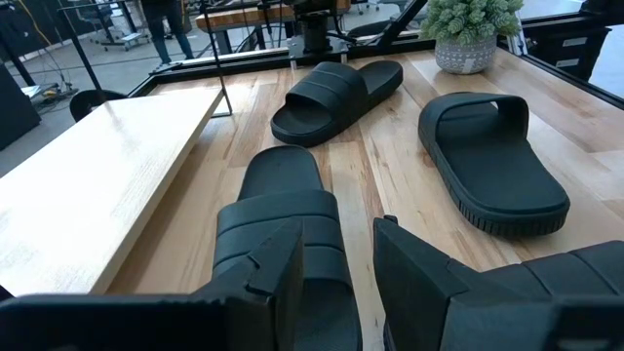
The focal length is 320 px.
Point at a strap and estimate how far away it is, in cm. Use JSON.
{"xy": [332, 88], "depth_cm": 41.4}
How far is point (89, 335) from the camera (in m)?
0.034
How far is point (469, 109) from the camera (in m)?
0.362
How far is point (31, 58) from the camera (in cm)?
392.8
